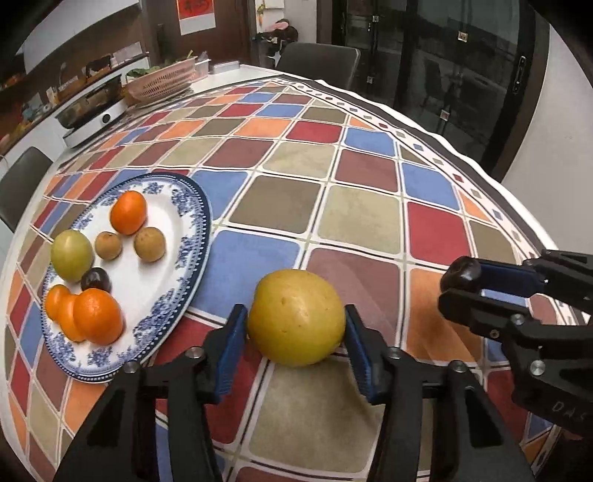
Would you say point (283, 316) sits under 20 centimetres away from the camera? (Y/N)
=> Y.
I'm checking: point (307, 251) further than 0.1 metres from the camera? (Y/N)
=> Y.
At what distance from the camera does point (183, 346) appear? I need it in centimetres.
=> About 12.4 centimetres.
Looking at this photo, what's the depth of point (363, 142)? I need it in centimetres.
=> About 26.3 centimetres.
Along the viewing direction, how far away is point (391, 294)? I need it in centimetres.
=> About 14.3 centimetres.
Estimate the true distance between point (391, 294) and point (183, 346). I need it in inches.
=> About 5.6 inches.
